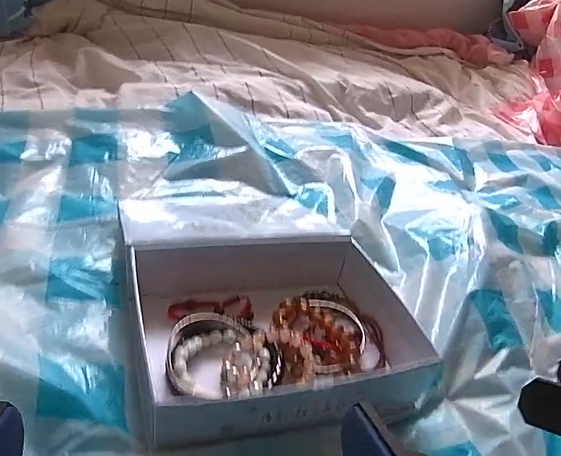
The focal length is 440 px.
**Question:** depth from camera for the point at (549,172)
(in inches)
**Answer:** 27.7in.

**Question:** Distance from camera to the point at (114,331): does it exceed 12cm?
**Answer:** Yep.

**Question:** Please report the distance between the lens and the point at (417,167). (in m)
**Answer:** 0.597m.

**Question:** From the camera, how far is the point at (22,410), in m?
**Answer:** 0.196m.

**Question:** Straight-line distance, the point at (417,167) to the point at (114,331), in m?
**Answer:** 0.467m.

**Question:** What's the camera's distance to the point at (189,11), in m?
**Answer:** 0.900m.

